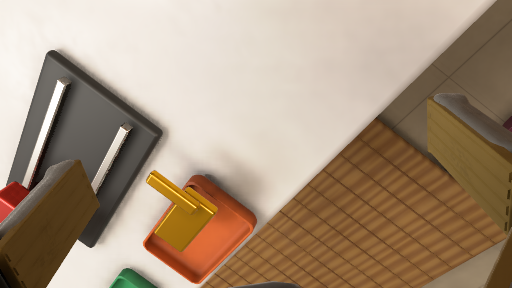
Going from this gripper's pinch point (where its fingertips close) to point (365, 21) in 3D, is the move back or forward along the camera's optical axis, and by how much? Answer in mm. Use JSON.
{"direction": "forward", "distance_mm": 112}

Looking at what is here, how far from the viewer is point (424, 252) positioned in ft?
4.299

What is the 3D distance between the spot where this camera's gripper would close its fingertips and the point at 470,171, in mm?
82

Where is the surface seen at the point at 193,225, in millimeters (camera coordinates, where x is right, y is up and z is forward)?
(-55, -72, 360)

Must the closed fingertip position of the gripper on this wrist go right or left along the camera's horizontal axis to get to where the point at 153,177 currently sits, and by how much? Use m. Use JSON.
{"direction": "left", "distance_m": 0.083}

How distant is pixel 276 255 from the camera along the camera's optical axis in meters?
1.523

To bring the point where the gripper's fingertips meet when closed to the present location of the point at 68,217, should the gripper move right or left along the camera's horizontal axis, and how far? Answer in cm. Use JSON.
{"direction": "left", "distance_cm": 7.1}

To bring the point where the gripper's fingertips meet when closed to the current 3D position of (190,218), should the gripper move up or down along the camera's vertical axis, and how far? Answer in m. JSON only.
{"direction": "down", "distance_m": 0.061}

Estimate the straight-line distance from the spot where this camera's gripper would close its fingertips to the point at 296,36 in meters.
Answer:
0.160

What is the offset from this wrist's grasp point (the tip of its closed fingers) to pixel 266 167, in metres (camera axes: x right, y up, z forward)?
(0.011, -0.017, 0.200)

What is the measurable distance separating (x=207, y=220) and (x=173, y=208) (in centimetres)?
3.3

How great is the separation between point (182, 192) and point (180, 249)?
7.3 centimetres

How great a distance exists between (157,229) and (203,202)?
0.209ft

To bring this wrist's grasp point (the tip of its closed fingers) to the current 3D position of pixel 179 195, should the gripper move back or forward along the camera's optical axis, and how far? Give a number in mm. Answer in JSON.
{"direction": "forward", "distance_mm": 164}

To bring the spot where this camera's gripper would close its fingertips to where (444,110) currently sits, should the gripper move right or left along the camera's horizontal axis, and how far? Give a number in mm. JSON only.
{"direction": "right", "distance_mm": 70}

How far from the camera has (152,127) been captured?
14.98 inches

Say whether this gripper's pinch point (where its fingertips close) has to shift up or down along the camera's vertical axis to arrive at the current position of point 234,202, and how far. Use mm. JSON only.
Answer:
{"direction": "down", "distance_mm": 53}

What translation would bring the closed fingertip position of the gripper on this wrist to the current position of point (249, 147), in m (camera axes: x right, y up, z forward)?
(-0.005, 0.001, 0.195)

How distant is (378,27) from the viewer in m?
0.284

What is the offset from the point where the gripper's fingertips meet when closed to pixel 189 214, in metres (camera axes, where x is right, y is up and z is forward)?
(-0.055, -0.055, 0.171)
